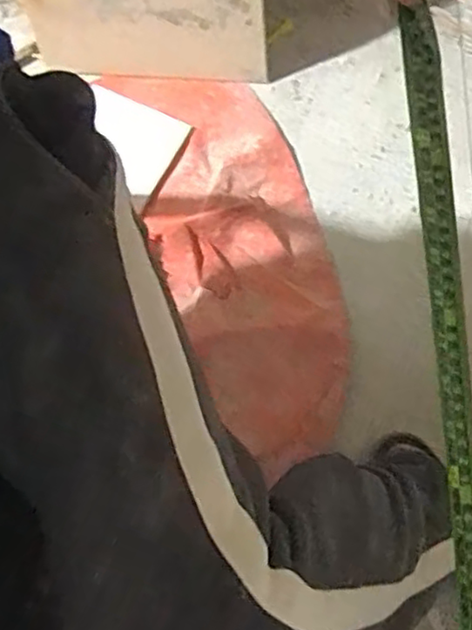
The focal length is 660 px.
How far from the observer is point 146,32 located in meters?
0.90

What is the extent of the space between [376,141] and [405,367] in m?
0.31

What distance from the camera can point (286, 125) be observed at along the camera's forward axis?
906mm

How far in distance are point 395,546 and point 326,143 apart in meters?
0.61

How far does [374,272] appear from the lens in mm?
830

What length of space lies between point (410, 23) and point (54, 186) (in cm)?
23.9

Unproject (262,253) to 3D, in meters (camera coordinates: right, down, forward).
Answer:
(0.038, -0.075, 0.834)

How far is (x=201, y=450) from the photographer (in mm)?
335

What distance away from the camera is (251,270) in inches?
33.01

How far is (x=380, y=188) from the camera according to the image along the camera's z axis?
862mm

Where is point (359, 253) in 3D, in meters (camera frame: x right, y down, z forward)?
(0.161, -0.077, 0.838)

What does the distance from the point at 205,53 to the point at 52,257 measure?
0.58m

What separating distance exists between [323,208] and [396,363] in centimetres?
22.4

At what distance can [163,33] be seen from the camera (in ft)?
2.94

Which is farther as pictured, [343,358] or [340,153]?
[340,153]

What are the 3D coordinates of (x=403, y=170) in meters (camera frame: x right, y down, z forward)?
(0.224, -0.188, 0.862)

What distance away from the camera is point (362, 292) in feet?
2.72

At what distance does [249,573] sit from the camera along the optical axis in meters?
0.30

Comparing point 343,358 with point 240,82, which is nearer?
point 343,358

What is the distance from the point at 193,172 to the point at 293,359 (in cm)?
28.6
